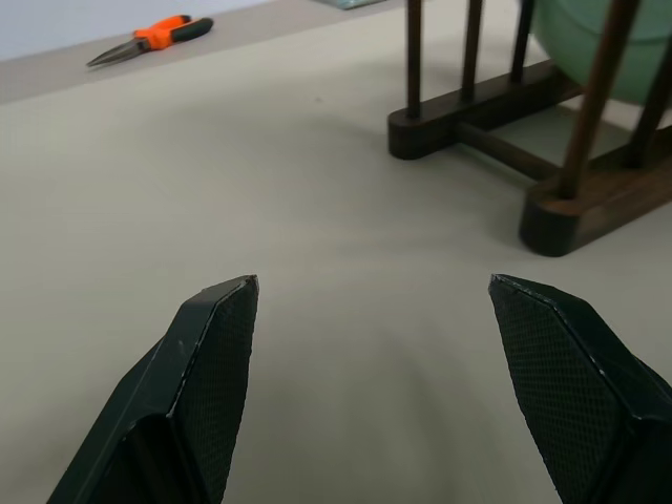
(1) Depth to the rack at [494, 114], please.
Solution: Measured from the camera, the rack at [494, 114] is 234 mm away.
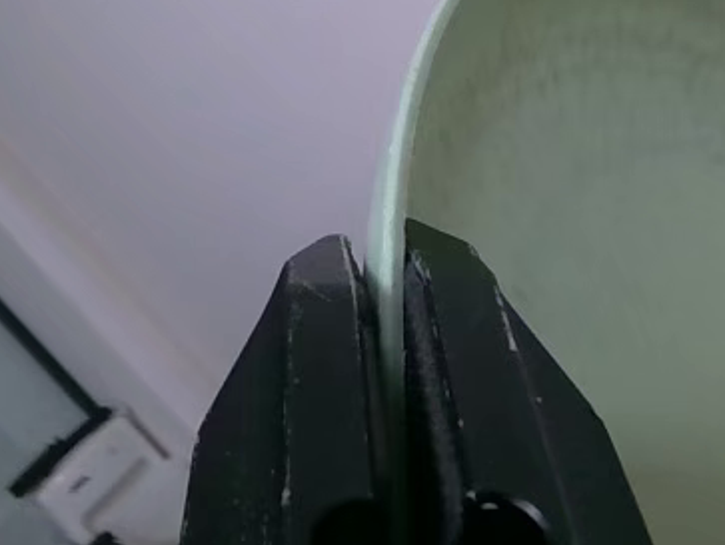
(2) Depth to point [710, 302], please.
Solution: Measured from the camera, point [710, 302] is 159 mm away.
